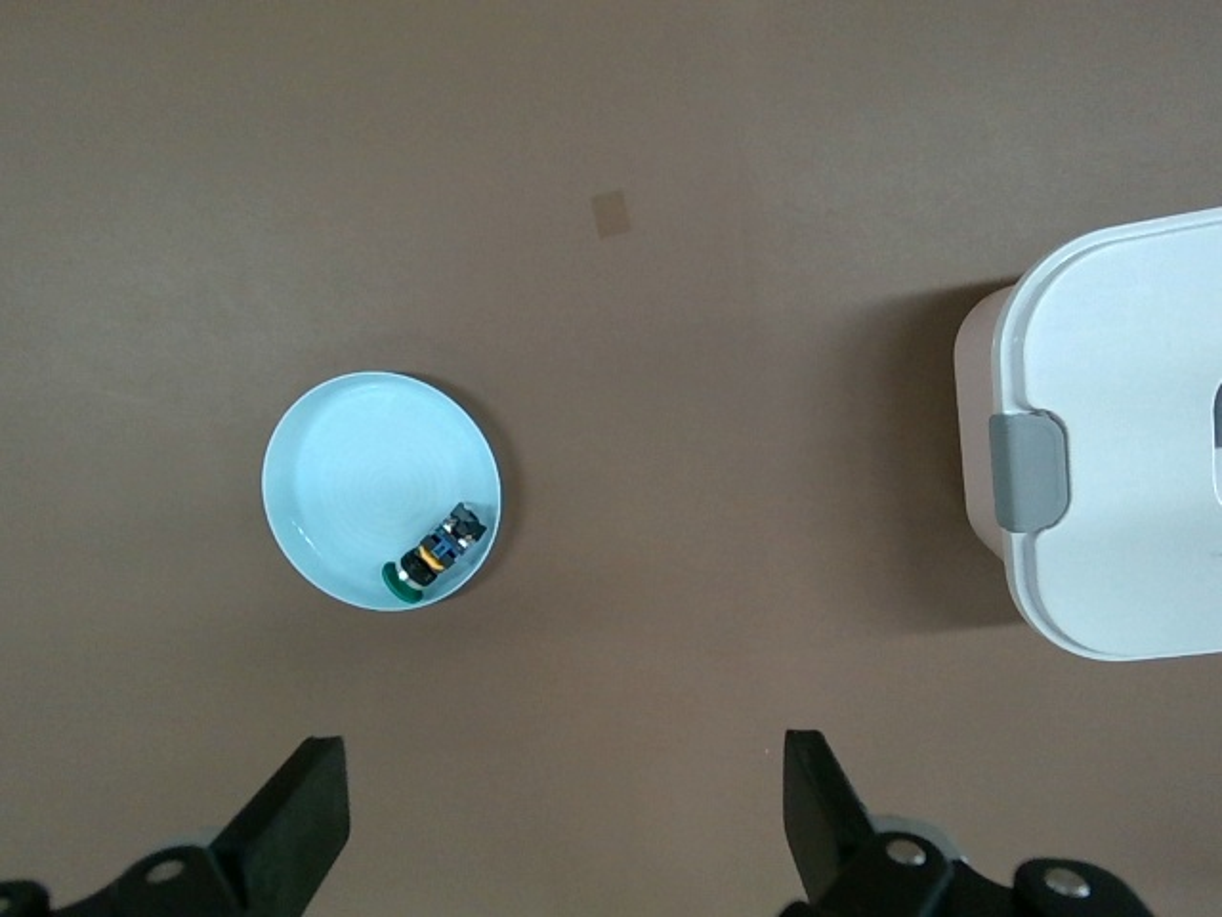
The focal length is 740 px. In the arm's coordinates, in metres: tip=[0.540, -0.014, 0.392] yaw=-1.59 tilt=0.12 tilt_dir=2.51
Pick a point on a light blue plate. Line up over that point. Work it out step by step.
Light blue plate: pixel (371, 459)
Going straight down, the gripper lands at: (641, 448)
Offset right in the picture ≈ -0.209 m
Offset up in the picture ≈ -0.007 m
Picture right, in the arm's axes = (cos(yaw), sin(yaw)) = (cos(-1.59), sin(-1.59)) = (-0.019, -1.000)
Picture up, in the arm's axes = (-sin(yaw), cos(yaw)) = (1.000, -0.019)
Move = offset right × picture right + offset up × picture up = -0.209 × (-0.019, -1.000) + (-0.007) × (1.000, -0.019) = (-0.003, 0.209) m
Goal = tip + move = (0.540, -0.014) + (-0.003, 0.209) = (0.537, 0.195) m
Distance to move = √((-0.003)² + 0.209²) = 0.209 m
Already lined up (within 0.02 m)? 0.209 ≥ 0.02, so no
